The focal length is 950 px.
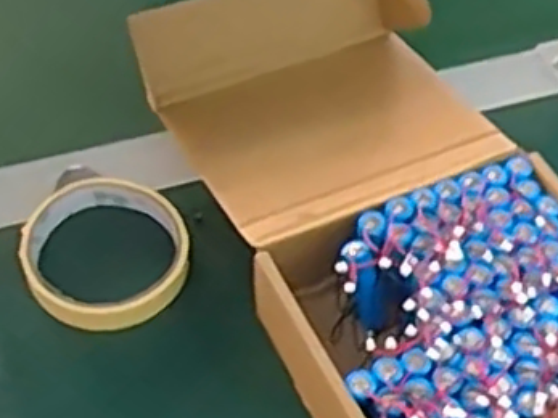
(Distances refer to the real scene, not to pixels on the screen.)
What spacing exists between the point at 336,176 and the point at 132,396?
0.16 metres

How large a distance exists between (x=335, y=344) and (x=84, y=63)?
1.953ft

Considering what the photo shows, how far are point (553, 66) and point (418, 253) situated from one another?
0.24m

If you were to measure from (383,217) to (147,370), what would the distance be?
0.14m

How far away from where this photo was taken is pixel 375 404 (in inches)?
16.21

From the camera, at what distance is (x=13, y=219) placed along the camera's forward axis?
53.7 centimetres

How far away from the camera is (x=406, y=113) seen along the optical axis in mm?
544

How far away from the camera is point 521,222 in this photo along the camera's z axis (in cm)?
47.8

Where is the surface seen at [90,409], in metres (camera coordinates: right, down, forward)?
(-0.094, 0.100, 0.474)

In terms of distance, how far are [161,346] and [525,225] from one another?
19.5cm

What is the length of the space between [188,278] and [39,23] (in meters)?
0.51

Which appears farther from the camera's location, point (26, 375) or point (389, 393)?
point (26, 375)

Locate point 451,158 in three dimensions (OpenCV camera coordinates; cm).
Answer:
(9.2, -2.7, 51.1)

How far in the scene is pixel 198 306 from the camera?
50.6cm

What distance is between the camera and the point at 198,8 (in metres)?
0.57

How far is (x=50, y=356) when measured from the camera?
1.591 ft

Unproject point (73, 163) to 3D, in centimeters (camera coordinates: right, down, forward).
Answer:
(-12.0, -2.6, 56.3)

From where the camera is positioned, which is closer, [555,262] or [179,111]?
[555,262]

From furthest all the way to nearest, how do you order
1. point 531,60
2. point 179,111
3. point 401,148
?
point 531,60
point 179,111
point 401,148

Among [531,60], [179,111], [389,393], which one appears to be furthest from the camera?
[531,60]

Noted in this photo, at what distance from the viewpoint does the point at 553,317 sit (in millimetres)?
440

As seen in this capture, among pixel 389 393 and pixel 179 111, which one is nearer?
pixel 389 393

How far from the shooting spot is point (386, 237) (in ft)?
1.54
